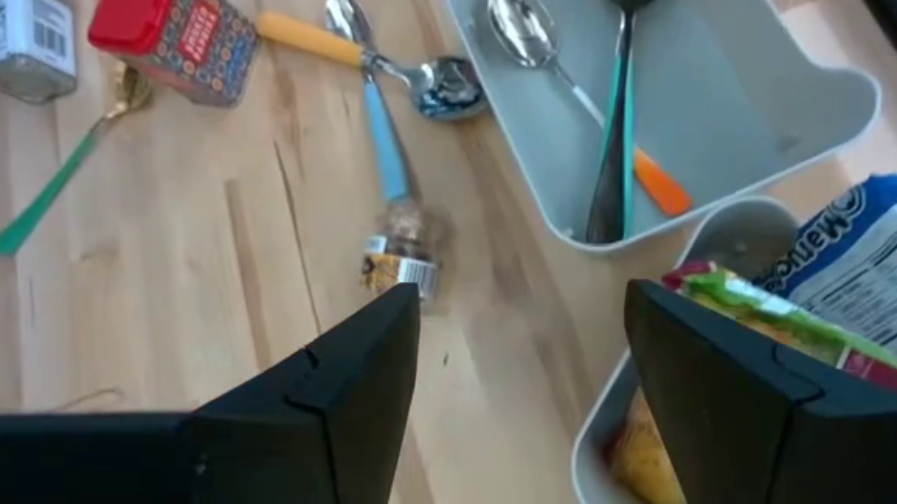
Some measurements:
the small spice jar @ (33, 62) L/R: Left.
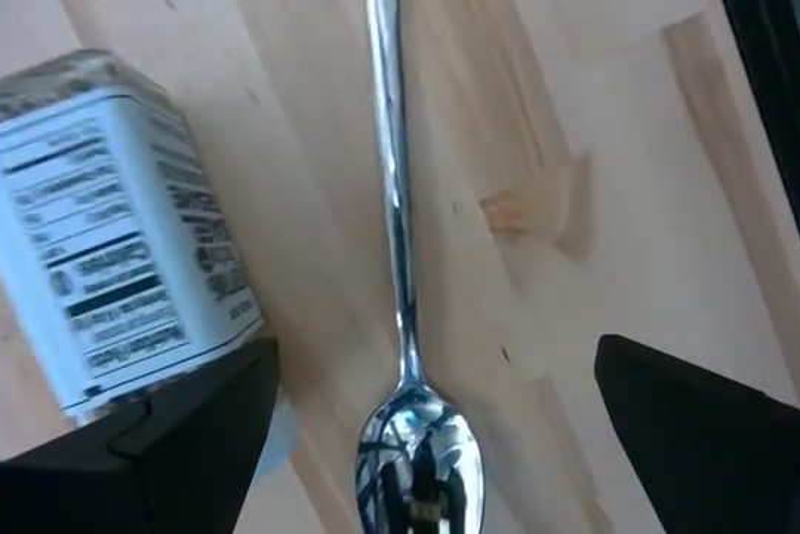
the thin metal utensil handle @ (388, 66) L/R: Left.
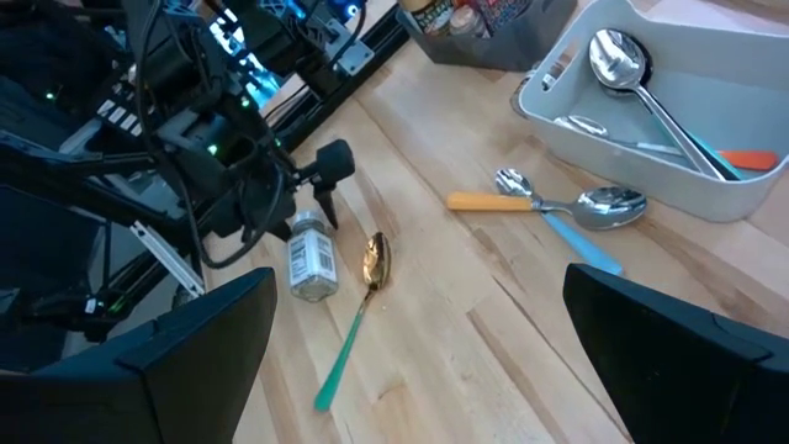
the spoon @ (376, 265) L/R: Left.
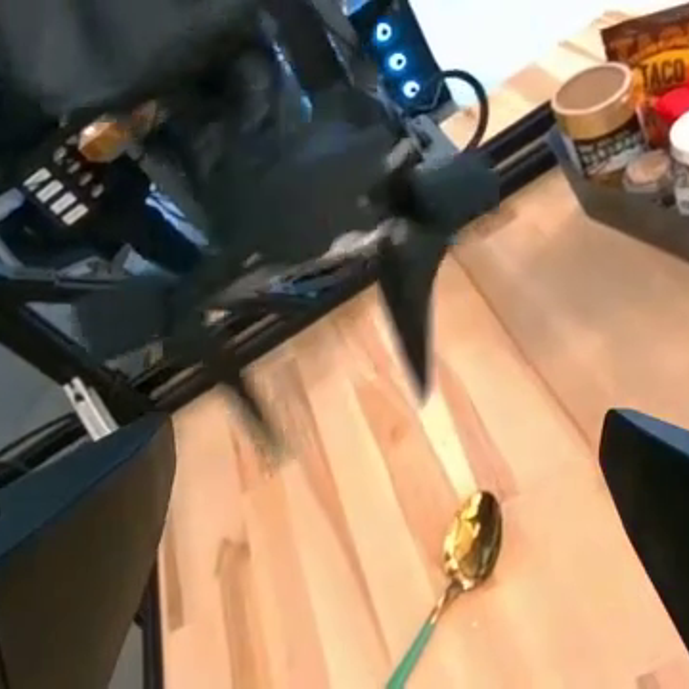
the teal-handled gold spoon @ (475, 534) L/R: Right.
